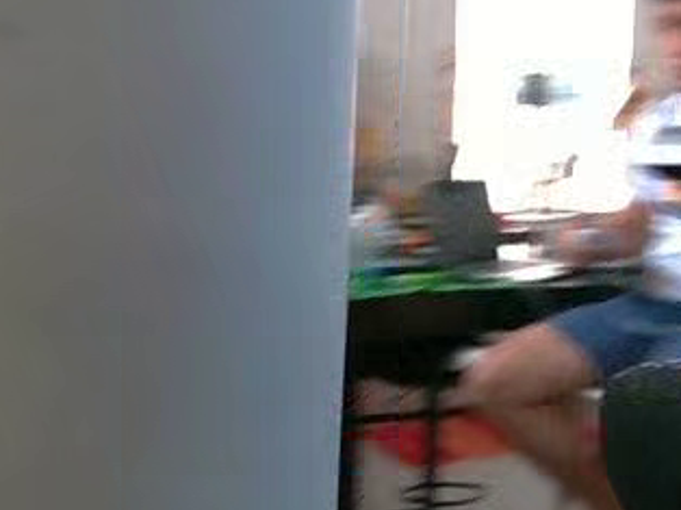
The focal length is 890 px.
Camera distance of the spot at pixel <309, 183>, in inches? 2.4 in
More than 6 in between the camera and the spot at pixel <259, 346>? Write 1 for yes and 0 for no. 0
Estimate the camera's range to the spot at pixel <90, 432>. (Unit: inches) 2.3 in
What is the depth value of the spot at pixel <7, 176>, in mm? 60 mm
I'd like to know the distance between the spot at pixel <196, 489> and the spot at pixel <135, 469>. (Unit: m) 0.005 m
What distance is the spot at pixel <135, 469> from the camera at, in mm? 60 mm
